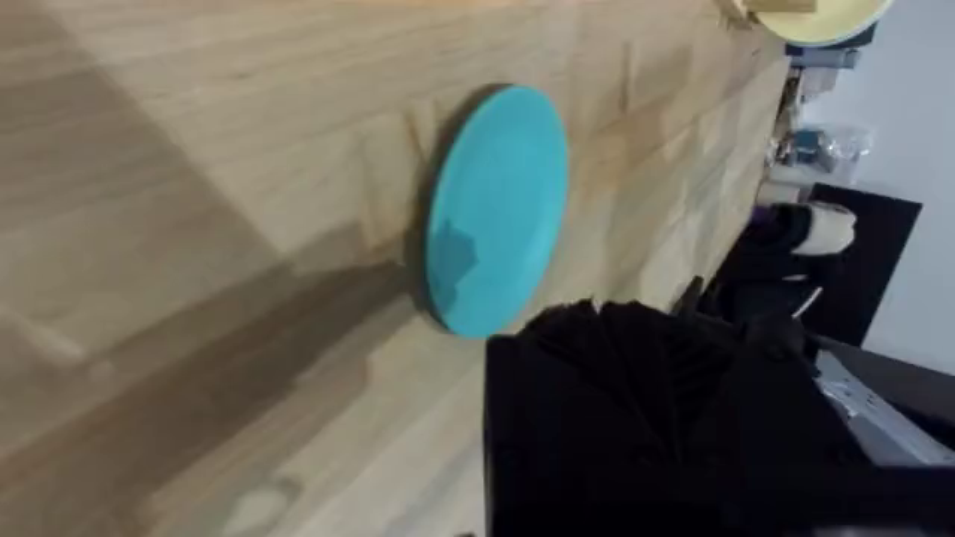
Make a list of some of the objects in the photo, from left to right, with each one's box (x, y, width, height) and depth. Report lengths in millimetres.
turquoise plate: [425, 87, 142, 250], 248 mm
clear plastic bag: [774, 124, 100, 61], 2143 mm

